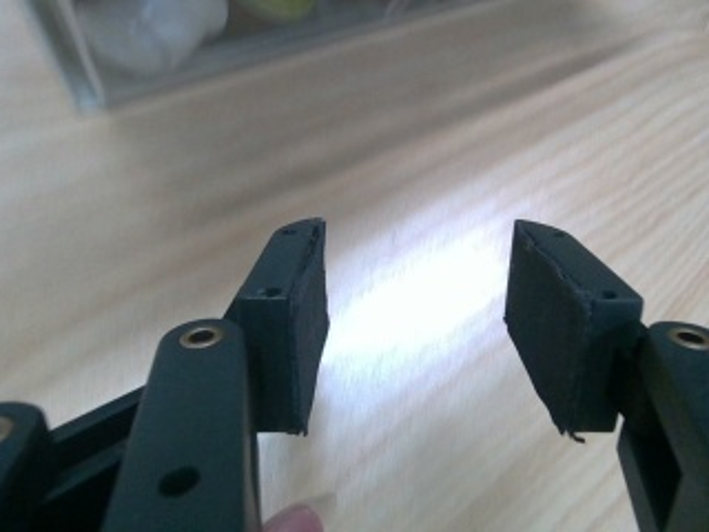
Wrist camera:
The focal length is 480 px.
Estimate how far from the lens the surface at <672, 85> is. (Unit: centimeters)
22.2 cm
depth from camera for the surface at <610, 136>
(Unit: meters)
0.197 m
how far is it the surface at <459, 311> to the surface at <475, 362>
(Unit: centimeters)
1.7 cm
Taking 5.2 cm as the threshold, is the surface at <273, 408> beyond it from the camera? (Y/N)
Y
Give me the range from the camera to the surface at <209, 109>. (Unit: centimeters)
18.4 cm
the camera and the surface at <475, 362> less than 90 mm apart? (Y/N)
N
